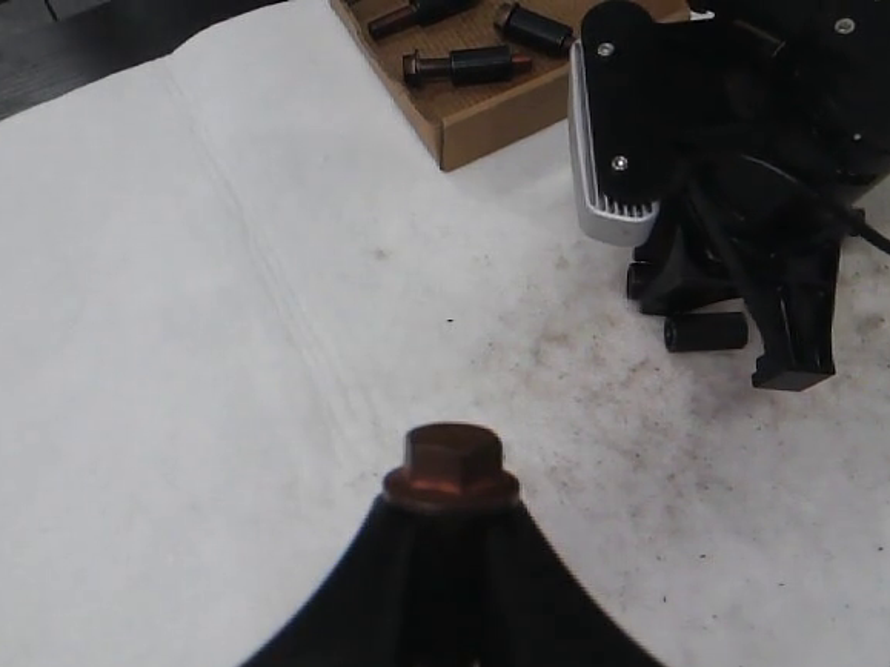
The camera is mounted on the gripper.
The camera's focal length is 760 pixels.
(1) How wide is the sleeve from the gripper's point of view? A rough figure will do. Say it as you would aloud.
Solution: two centimetres
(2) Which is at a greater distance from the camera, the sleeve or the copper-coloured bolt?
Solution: the sleeve
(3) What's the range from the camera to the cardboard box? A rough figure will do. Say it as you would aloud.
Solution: forty centimetres
